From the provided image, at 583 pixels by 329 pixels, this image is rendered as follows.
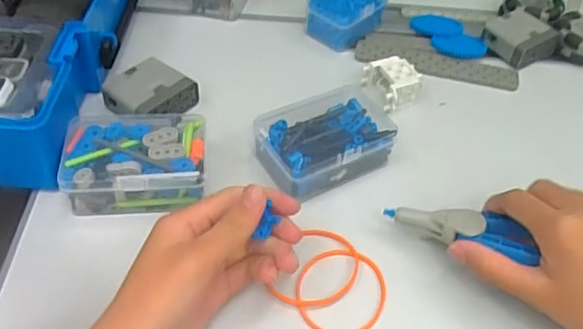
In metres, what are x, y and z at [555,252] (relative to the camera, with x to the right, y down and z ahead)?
(0.152, 0.051, 0.329)

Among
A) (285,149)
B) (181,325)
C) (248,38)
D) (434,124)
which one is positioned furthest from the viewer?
(248,38)

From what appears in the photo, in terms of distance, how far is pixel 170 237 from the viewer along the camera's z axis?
12.83 inches

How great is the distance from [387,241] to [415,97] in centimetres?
15.1

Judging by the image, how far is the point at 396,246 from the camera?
39.7cm

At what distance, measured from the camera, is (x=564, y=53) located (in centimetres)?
54.6

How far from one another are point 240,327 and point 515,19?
0.395m

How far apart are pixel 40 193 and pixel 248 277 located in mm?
165

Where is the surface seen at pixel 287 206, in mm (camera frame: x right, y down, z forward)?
(-2, 26, 359)

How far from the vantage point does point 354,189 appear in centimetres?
42.9

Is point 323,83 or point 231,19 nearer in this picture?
point 323,83

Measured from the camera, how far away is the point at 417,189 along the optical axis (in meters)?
0.435

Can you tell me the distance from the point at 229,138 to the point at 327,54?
139 millimetres

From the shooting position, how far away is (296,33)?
556mm

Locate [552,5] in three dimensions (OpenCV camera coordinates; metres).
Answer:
(0.261, -0.159, 0.576)

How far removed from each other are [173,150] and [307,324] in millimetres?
148

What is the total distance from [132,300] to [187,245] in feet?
0.131

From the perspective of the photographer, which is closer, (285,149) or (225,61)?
(285,149)

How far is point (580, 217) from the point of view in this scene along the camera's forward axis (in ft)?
1.063

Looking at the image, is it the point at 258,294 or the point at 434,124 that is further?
the point at 434,124

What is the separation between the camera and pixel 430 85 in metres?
0.507

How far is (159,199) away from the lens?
15.80 inches

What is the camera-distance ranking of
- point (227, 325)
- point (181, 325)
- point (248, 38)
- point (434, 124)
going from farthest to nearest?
point (248, 38) → point (434, 124) → point (227, 325) → point (181, 325)
